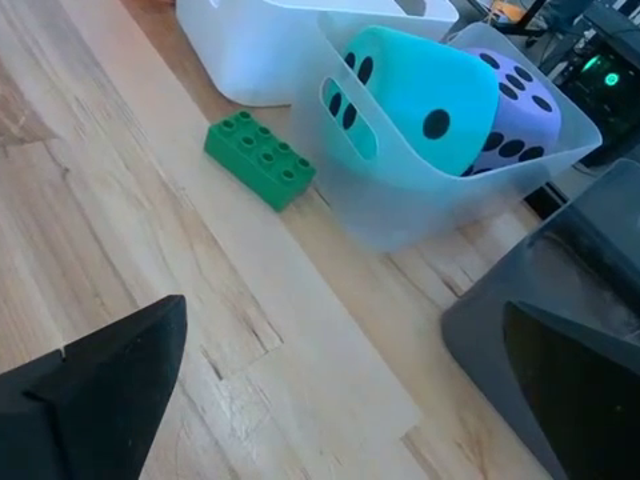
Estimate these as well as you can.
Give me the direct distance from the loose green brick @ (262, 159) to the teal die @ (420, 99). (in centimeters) 9.6 centimeters
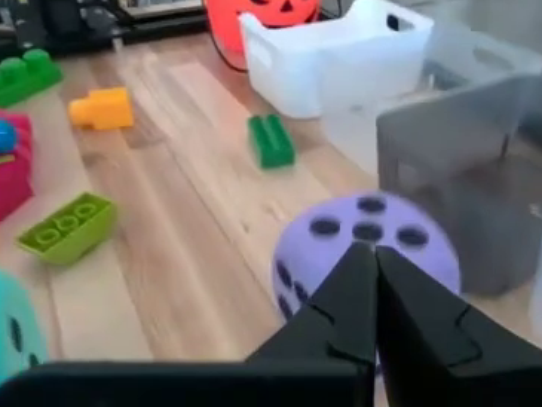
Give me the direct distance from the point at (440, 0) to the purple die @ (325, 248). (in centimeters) 396.8 centimeters
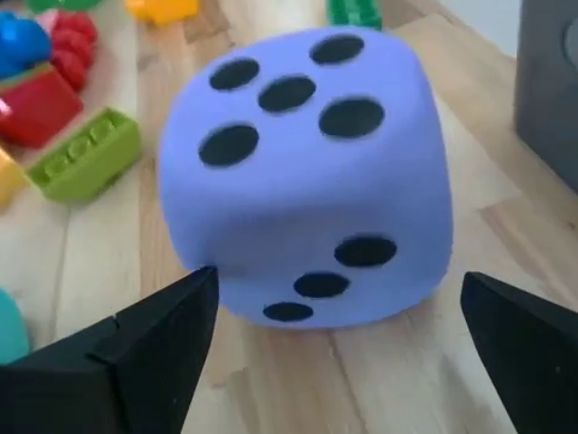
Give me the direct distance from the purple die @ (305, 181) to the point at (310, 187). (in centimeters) 0.2 centimeters
